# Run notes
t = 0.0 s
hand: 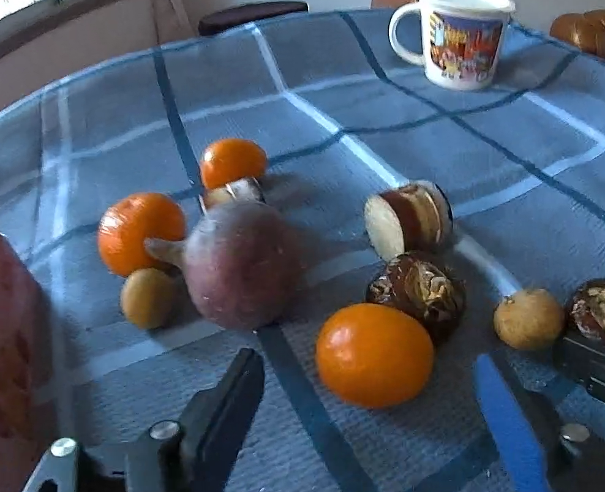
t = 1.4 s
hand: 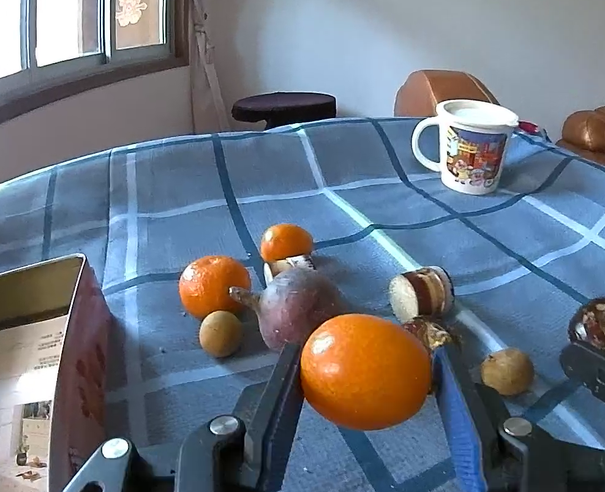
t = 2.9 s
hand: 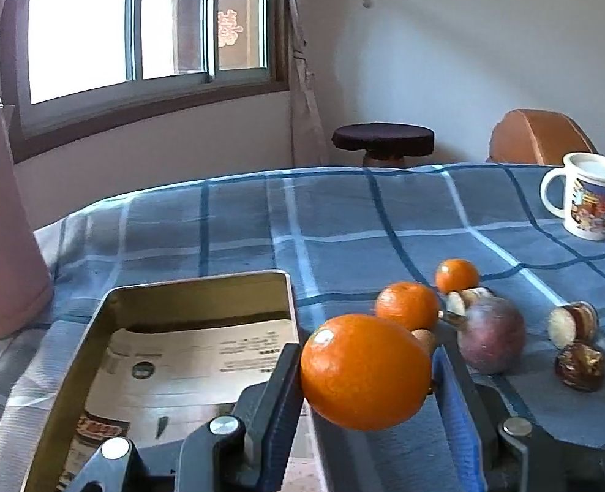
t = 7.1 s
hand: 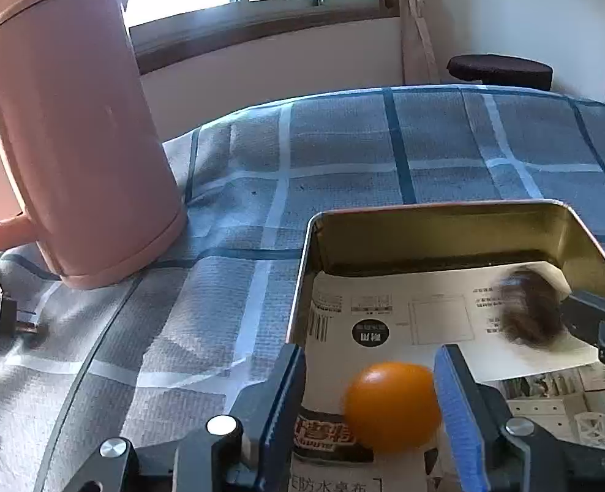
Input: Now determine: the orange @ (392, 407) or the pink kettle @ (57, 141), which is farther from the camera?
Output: the pink kettle
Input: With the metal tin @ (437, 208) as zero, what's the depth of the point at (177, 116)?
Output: about 904 mm
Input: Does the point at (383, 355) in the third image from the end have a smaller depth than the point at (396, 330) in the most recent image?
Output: yes
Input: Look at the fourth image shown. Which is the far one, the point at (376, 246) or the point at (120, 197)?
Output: the point at (120, 197)
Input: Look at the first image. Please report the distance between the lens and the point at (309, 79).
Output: about 342 mm
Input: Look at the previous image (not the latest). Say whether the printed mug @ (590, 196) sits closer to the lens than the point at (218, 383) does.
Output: no
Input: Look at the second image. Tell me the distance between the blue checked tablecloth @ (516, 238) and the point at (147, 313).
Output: about 325 mm
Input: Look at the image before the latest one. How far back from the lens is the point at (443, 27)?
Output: about 2086 mm
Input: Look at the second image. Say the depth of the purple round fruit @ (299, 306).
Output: about 187 mm
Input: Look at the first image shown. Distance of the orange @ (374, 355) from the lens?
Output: about 112 mm
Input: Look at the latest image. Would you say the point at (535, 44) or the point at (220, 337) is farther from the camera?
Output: the point at (535, 44)
